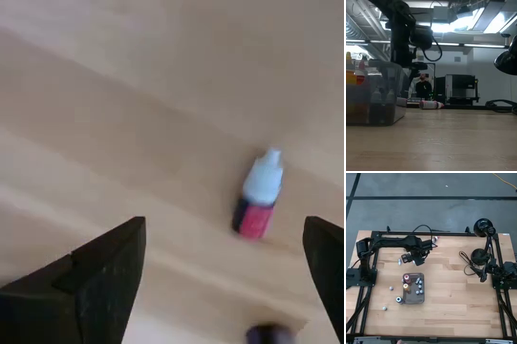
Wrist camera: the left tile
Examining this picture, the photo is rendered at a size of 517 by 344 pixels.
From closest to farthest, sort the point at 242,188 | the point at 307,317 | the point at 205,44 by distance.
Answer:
the point at 205,44 → the point at 242,188 → the point at 307,317

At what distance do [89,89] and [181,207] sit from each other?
0.262ft

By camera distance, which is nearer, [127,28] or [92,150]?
[127,28]

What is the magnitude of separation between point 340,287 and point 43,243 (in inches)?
7.04

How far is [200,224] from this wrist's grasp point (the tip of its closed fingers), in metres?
0.073

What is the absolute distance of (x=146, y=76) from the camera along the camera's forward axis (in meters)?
0.152

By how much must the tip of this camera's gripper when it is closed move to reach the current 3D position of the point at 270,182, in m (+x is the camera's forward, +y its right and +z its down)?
(0.041, 0.029, -0.015)

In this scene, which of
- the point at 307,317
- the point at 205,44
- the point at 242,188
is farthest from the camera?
the point at 307,317

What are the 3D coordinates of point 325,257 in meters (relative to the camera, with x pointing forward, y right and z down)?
(0.086, 0.045, 0.025)

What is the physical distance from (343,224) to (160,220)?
105mm

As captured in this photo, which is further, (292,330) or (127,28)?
(292,330)

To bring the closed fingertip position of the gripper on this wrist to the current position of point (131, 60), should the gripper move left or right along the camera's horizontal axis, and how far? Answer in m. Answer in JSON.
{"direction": "left", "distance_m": 0.039}

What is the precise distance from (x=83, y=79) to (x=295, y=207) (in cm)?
13.0

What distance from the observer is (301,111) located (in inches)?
5.76

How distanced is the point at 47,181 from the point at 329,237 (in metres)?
0.155

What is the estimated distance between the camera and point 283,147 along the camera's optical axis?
0.155 meters

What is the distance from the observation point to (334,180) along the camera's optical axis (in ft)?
0.515

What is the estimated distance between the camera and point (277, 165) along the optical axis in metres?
0.152

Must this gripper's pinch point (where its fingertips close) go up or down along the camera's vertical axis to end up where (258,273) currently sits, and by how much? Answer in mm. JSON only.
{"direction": "down", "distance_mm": 43}

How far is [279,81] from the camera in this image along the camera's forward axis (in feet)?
0.468

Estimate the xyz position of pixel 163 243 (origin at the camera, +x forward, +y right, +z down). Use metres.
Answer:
(0.190, -0.005, 0.043)

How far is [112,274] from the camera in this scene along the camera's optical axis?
0.074m

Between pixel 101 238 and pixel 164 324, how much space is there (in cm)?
16.2

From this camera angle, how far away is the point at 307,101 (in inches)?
5.67

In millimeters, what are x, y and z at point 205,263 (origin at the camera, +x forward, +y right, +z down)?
(191, 21, 57)

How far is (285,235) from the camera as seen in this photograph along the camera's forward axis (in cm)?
17.5
